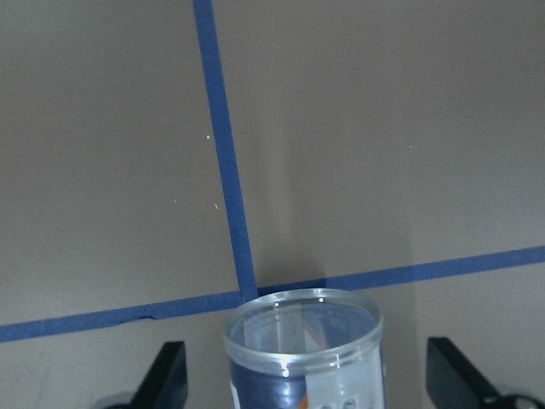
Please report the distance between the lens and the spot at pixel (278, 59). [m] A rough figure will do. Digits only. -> 0.22
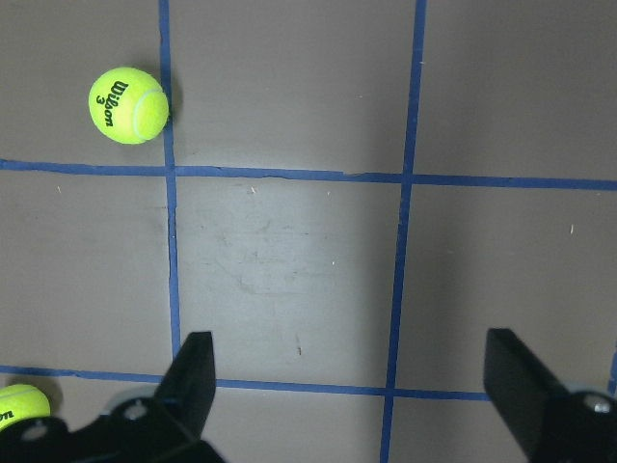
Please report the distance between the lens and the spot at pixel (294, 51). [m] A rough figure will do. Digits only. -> 0.42
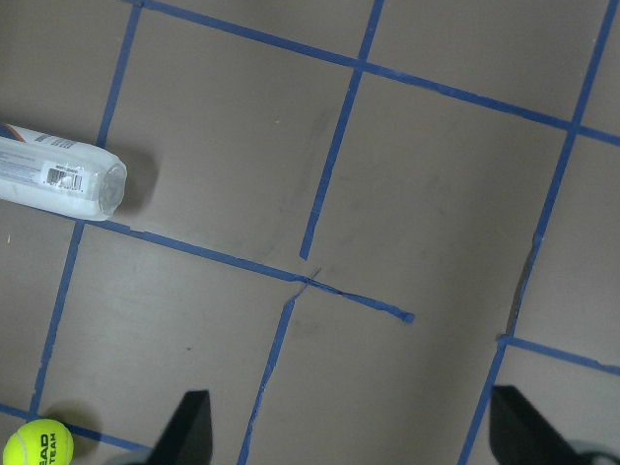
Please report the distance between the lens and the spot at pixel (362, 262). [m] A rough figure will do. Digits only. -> 0.49
